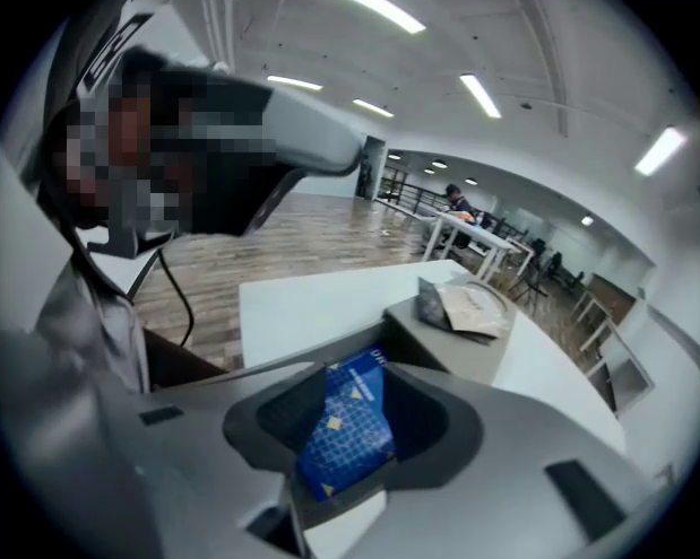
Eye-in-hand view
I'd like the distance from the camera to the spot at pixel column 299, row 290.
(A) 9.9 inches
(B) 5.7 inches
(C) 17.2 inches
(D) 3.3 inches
A
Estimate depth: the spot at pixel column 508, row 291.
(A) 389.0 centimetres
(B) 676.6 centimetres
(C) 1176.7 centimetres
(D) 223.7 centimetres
D
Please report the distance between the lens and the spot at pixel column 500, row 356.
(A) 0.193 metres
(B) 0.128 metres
B
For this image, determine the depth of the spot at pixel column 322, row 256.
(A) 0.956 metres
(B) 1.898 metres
B
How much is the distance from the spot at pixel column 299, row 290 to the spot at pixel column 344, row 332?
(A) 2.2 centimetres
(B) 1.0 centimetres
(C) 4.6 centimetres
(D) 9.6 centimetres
D
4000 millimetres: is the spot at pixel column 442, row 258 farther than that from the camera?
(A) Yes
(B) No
B
